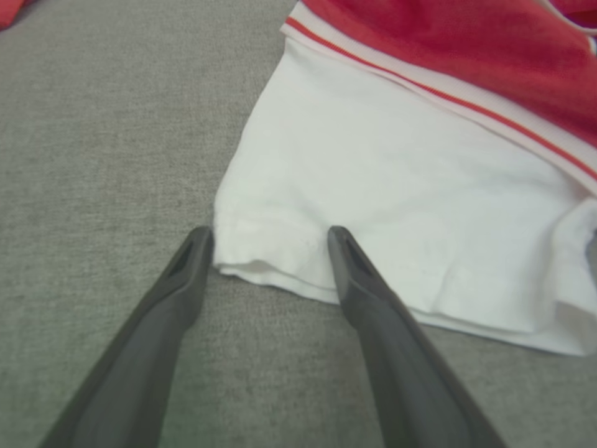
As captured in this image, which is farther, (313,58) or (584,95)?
(313,58)

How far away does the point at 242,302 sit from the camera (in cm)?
9.4

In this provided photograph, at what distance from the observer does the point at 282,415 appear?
0.081m

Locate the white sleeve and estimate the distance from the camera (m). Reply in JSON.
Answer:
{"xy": [379, 205], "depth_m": 0.109}

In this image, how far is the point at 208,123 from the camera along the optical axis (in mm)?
128

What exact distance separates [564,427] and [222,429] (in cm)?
9.3

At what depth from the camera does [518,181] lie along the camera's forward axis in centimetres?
11.1

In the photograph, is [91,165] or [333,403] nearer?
[333,403]

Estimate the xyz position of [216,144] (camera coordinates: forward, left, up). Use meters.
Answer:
(0.122, 0.034, 0.033)

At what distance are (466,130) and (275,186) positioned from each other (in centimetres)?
7.8

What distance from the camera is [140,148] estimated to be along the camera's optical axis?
120 millimetres

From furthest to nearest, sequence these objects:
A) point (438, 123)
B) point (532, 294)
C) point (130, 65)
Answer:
point (130, 65), point (438, 123), point (532, 294)

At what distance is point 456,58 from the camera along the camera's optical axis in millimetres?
130

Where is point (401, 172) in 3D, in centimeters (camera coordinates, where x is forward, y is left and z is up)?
(11.5, -3.8, 1.9)

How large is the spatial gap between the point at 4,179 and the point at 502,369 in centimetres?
18.7

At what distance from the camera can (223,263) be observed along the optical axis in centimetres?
9.6

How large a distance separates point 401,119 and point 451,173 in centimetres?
3.1

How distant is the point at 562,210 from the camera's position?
0.348 ft
